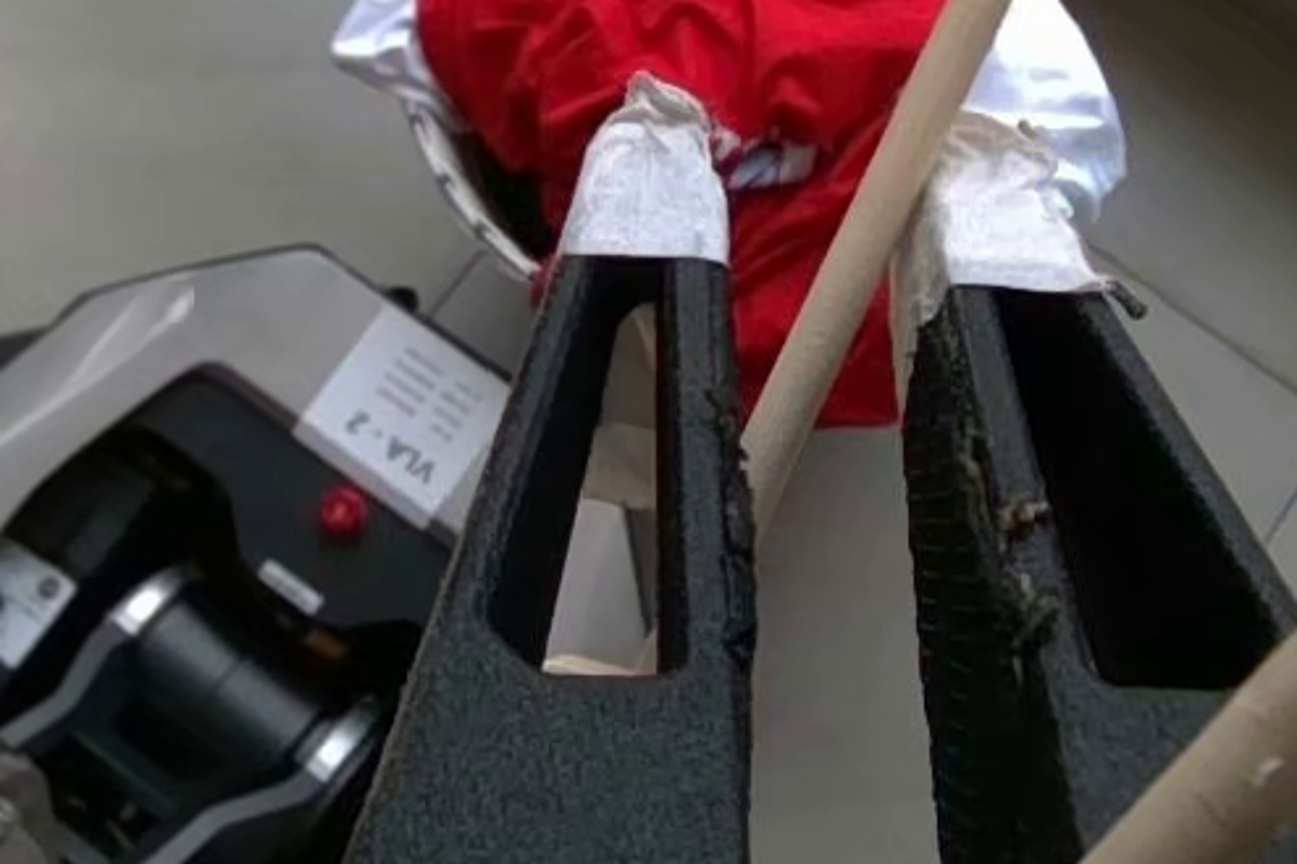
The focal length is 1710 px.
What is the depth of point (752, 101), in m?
0.91
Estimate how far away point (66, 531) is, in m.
1.04
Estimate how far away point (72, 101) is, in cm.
134.3
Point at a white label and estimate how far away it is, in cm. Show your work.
Pixel: (405, 410)
Edges: (366, 484), (460, 352)
Apparent size = sqrt((460 - 366)^2 + (484 - 352)^2) = 162 px
Physical size: about 9.6 cm
Depth = focal length * physical size / apparent size = 1710 * 9.6 / 162 = 101.3 cm
